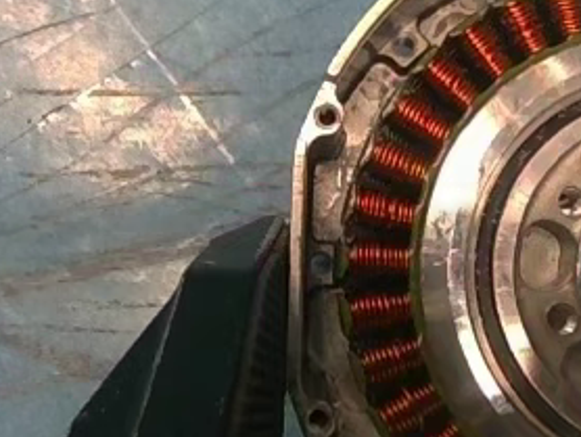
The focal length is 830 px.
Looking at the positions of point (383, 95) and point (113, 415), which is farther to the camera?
point (383, 95)

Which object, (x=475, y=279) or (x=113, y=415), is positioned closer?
(x=113, y=415)

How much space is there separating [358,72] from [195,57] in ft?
0.096

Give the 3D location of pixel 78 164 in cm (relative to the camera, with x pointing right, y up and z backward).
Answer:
(-3.1, 0.8, -12.4)

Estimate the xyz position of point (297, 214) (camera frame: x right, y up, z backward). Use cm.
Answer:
(0.1, 0.1, -10.3)

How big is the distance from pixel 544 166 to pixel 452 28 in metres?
0.023

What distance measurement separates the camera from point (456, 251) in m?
0.105

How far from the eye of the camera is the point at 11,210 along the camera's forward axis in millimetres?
123

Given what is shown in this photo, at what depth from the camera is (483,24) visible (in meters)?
0.108

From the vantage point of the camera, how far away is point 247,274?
8.3cm

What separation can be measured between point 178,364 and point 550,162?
57mm

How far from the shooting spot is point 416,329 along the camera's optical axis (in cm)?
10.6

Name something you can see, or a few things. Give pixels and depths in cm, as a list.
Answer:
- motor housing (525, 111): 10.5 cm

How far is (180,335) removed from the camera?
0.075m

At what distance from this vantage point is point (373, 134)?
10.9 centimetres

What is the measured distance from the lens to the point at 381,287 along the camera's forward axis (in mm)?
107

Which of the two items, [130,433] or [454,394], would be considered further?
[454,394]
